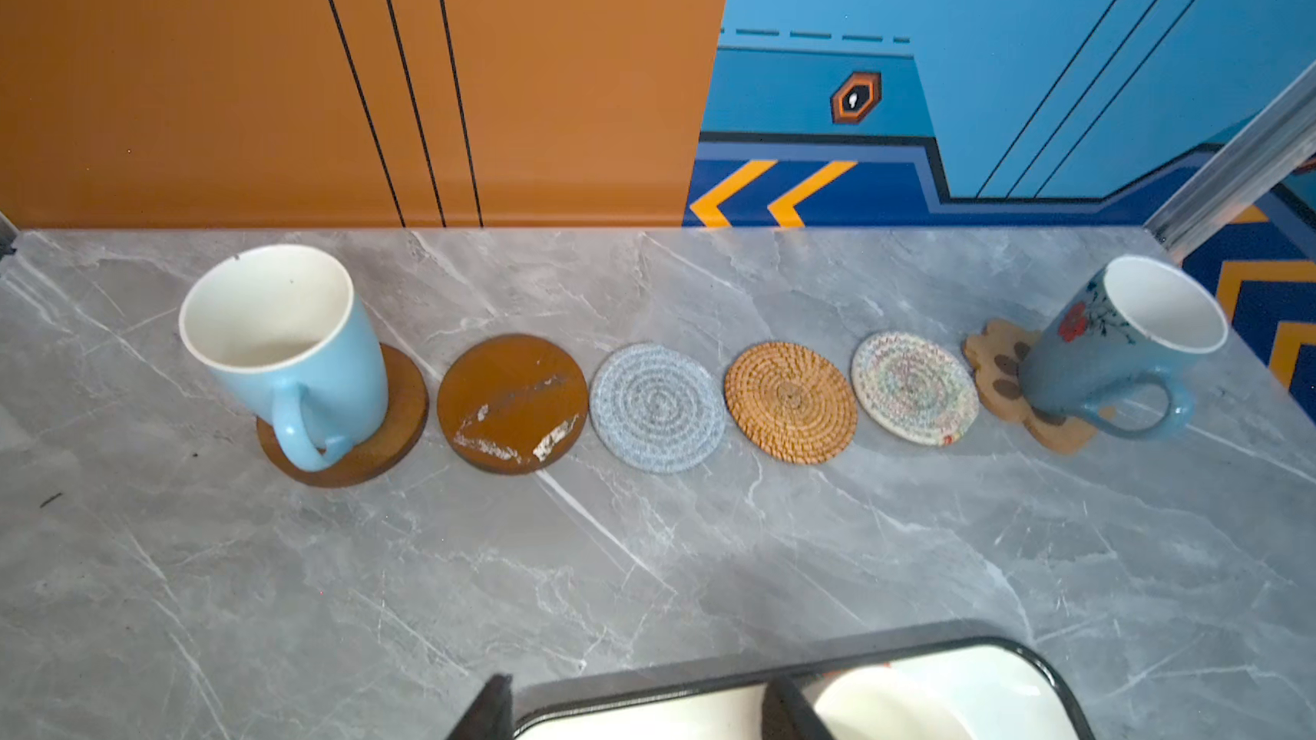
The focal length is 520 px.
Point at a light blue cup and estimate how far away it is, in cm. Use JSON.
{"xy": [275, 323], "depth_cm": 31.4}
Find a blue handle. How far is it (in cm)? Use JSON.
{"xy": [305, 457], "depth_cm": 26.3}
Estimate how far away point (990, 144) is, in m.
0.509
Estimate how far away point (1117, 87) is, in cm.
47.8
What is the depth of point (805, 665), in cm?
30.6
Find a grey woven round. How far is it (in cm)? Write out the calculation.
Position in the image: (653, 394)
Endpoints: (594, 378), (720, 441)
Span in pixels = √((720 - 594)² + (441 - 378)²) = 141 px
Actual span ≈ 10.6 cm
Distance from the camera = focal length · actual span / span in pixels = 520 · 10.6 / 141 = 39.1 cm
